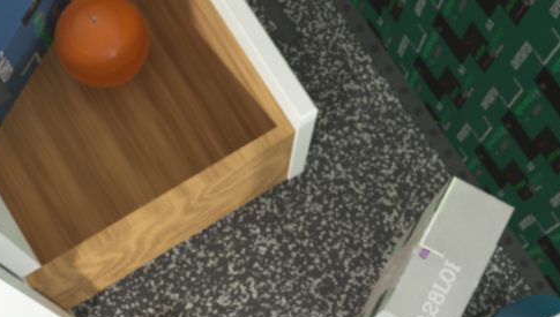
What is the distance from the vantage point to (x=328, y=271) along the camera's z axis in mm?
741

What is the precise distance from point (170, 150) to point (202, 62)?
0.069 metres

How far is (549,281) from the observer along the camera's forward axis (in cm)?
147.4

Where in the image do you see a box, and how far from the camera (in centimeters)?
(431,276), 54.2 centimeters

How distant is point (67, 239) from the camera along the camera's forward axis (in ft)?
2.384

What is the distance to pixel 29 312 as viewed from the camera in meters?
0.564

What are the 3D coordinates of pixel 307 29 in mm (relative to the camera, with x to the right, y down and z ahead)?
(21, -98, 789)

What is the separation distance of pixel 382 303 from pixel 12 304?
19.7cm

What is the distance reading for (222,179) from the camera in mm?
632

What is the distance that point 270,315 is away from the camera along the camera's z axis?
2.401ft

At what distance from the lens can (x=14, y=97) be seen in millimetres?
744

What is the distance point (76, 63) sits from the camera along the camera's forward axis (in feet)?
2.329

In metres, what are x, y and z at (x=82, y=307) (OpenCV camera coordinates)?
(-0.140, 0.106, 0.728)
